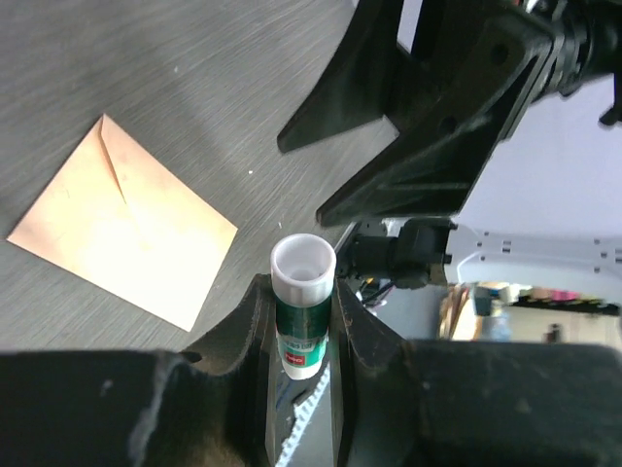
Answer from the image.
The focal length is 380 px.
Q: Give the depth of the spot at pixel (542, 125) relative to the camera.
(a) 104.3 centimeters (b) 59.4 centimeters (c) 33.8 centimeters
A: b
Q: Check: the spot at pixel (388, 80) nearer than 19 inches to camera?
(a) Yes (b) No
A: a
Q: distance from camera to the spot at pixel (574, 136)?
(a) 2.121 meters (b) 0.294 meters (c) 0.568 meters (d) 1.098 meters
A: c
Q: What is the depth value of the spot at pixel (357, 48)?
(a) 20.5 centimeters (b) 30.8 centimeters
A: a
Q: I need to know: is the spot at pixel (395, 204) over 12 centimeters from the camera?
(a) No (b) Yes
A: b
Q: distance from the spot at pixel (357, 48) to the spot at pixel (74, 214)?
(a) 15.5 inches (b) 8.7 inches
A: b
